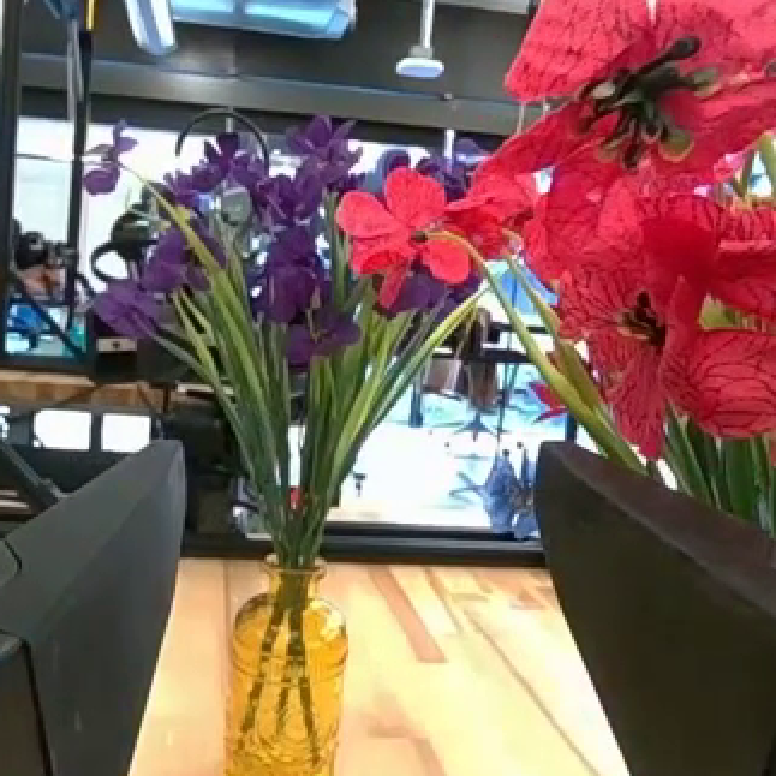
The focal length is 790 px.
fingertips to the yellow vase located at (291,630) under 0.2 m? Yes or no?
no
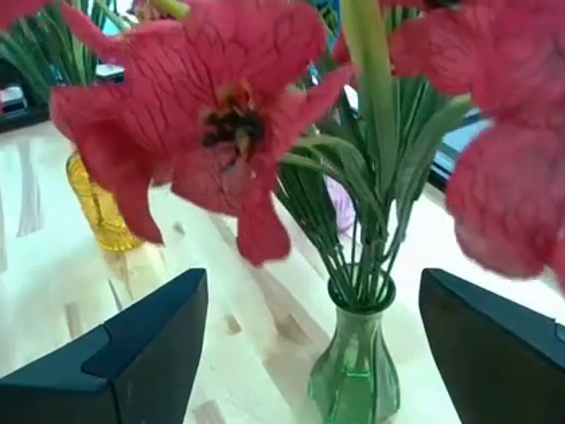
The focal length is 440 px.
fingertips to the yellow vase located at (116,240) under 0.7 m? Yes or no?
yes
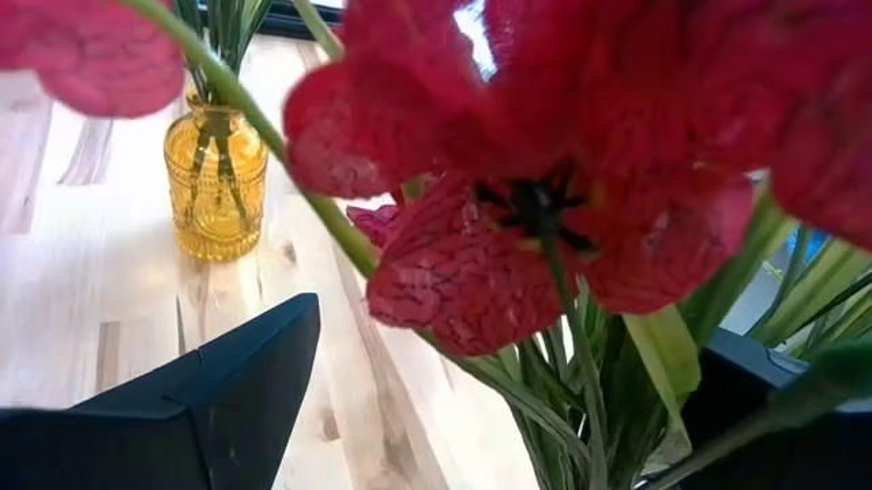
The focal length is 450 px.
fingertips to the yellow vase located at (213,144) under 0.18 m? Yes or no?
no
